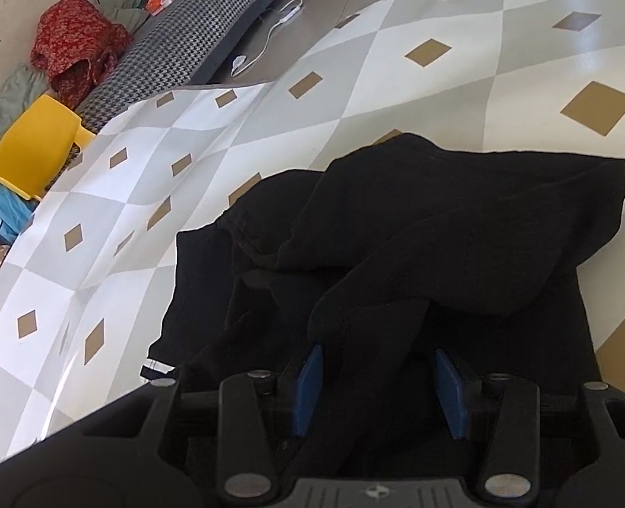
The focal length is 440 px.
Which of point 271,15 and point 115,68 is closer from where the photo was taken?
point 115,68

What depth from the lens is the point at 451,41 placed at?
0.453 metres

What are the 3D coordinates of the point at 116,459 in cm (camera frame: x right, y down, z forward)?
(-3.3, 3.3, 6.1)

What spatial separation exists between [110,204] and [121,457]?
0.823 meters

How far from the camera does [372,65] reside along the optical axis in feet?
1.643

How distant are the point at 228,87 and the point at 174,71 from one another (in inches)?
24.52

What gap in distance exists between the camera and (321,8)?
5.266 ft

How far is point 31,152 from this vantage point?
92.2cm

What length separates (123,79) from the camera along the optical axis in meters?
1.235

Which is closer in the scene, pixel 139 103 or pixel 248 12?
pixel 139 103

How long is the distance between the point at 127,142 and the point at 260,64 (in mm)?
812

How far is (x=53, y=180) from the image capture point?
38.50 inches

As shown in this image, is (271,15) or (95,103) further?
(271,15)

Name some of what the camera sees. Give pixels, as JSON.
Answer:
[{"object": "garment", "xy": [432, 230]}]

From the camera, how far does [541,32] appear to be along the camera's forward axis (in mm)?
375

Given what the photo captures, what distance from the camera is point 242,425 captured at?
0.075 metres

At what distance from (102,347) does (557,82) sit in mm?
520

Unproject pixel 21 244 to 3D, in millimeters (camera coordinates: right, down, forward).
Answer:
(-618, -18, 787)
